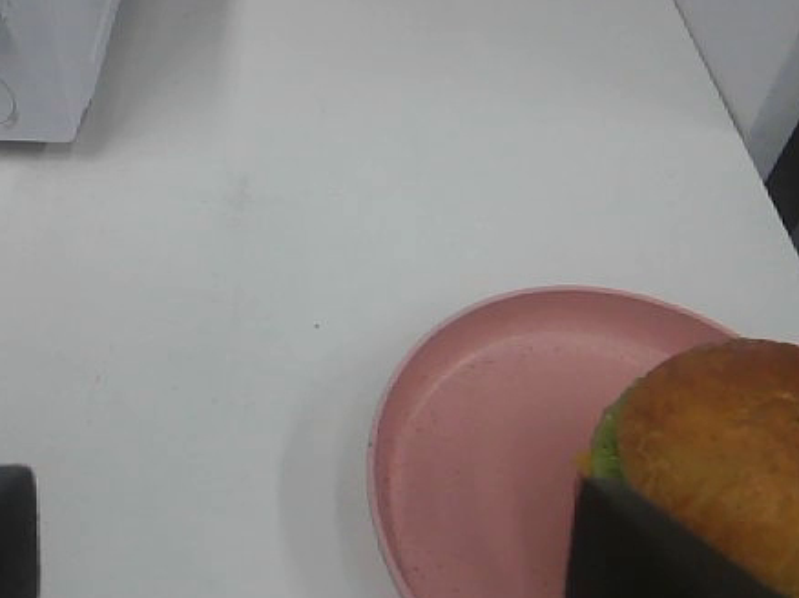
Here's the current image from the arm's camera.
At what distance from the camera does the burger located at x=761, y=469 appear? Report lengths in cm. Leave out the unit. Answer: 30
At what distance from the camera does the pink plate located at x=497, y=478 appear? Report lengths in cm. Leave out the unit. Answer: 40
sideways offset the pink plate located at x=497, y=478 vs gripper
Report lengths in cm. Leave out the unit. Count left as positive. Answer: -8
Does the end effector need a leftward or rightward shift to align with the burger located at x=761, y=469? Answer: right
